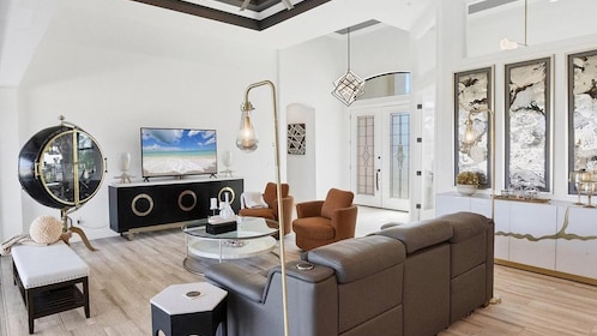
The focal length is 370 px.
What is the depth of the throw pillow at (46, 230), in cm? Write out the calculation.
Edge pixels: (28, 230), (63, 230)
Actual span ≈ 35.3 cm
Span in pixels = 63 - 28 = 35 px
Depth = focal length × actual span / span in pixels = 370 × 35.3 / 35 = 373.2 cm
